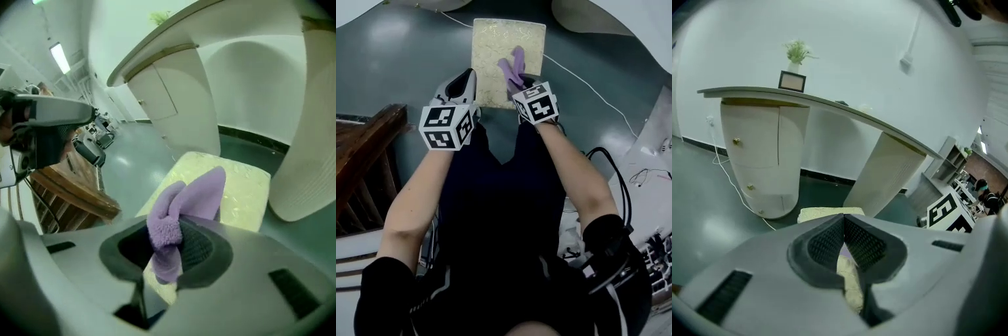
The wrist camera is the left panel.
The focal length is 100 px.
### Find the real distance, not the image one, between the cloth near (188, 201) and the seat near (244, 186). Measure in m. Format: JSON
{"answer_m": 0.15}

### Give me the depth of the seat near (244, 186). Measure in m. Format: JSON
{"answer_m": 0.17}

### Depth estimate for the cloth near (188, 201), please. Measure in m. Format: JSON
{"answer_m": 0.11}

### Figure out whether pixel (133, 131) or pixel (109, 159) is nearer the camera. Format: JSON
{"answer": "pixel (109, 159)"}

### In this image, which is closer: pixel (127, 85) or pixel (100, 96)? Format: JSON
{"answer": "pixel (127, 85)"}

### Tell me the distance from the camera to pixel (114, 133). Measure in m. Format: JSON
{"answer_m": 2.80}

